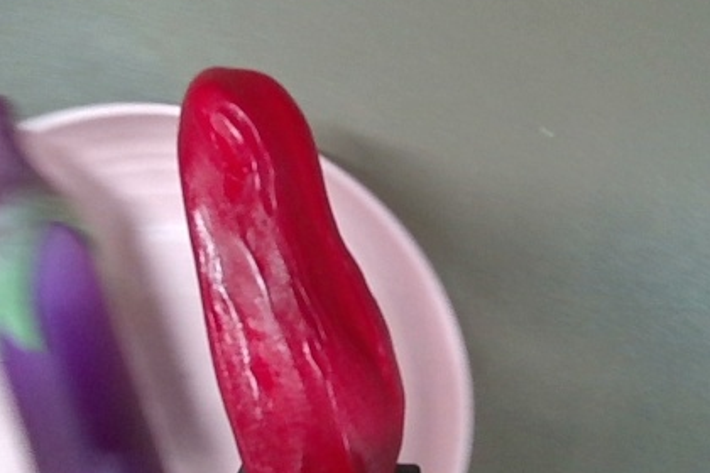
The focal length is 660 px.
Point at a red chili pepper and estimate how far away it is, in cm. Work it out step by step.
Position in the image: (303, 355)
Endpoints: (219, 384), (393, 353)
Size in pixels = sqrt((393 - 219)^2 + (384 - 353)^2) = 177 px
Physical size: about 3.4 cm
Depth = focal length * physical size / size in pixels = 660 * 3.4 / 177 = 12.7 cm
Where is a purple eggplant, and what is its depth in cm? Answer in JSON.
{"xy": [32, 272], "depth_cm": 17.6}
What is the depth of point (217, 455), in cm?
22.9
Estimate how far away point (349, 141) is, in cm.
21.9
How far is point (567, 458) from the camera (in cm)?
23.9
